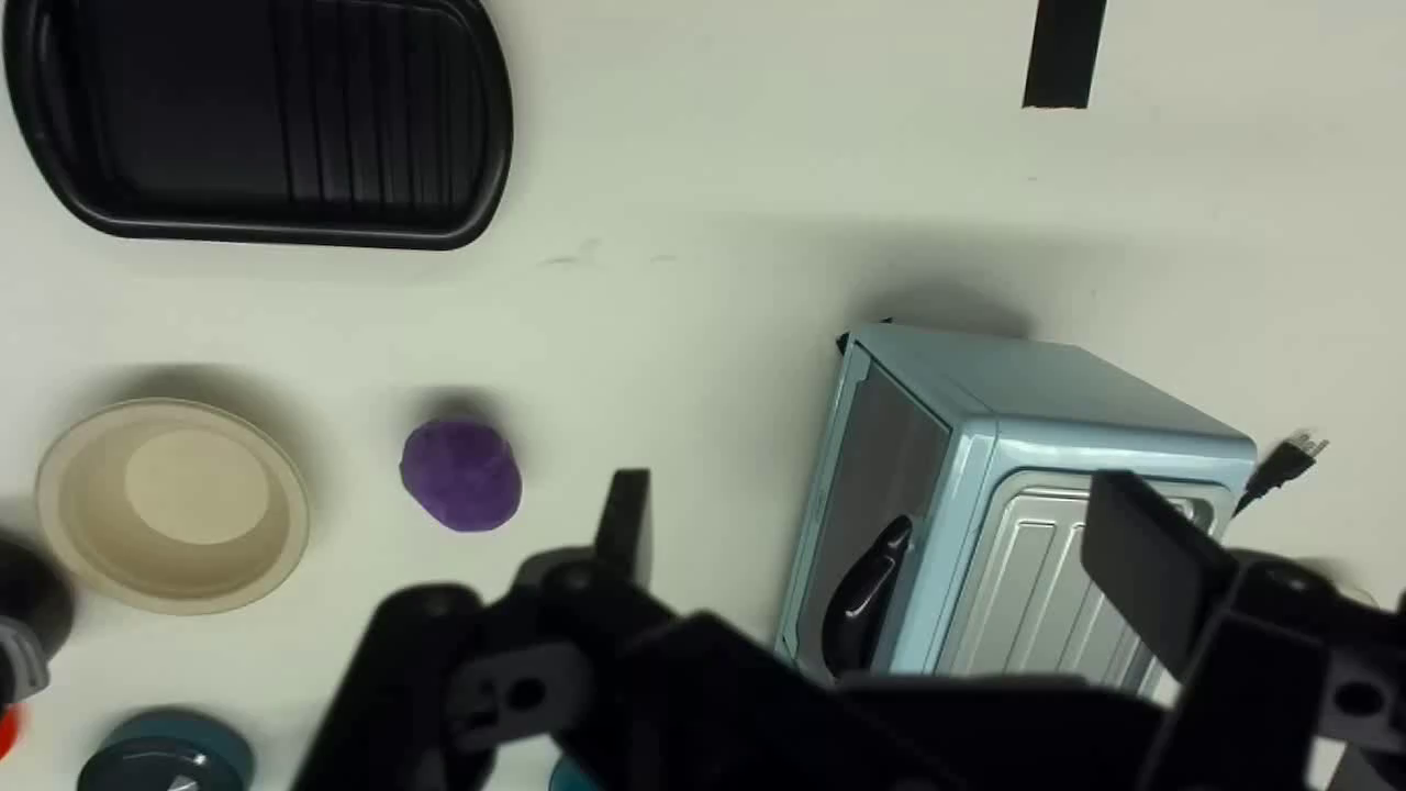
1. Is it false that the purple grape toy at (461, 476) is bigger than the beige bowl at (168, 490) in real life?
yes
2. With pixel columns counted from the left edge, is the purple grape toy at (461, 476)'s column minus the centre column positive or negative?
negative
3. For a close-range photo scan at the same distance, which of the beige bowl at (168, 490) or the purple grape toy at (461, 476) would take more shots to cover completely?
the beige bowl
